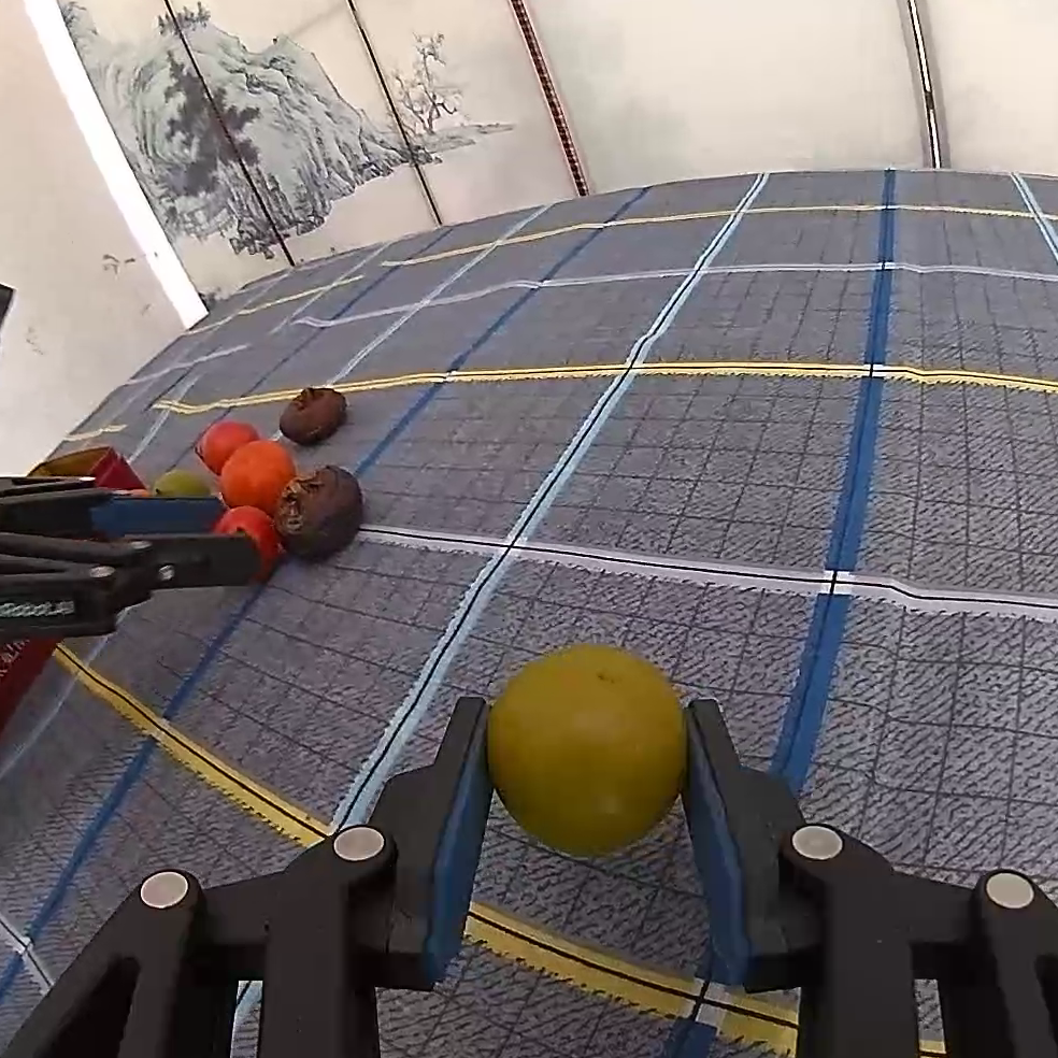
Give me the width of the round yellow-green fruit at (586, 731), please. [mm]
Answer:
31 millimetres
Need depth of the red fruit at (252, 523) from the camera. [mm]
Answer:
242 millimetres
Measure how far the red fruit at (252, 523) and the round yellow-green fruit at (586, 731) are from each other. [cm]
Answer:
20.1 centimetres
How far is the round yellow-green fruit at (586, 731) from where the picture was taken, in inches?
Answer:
3.8 inches
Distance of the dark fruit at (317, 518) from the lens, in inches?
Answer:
9.4 inches
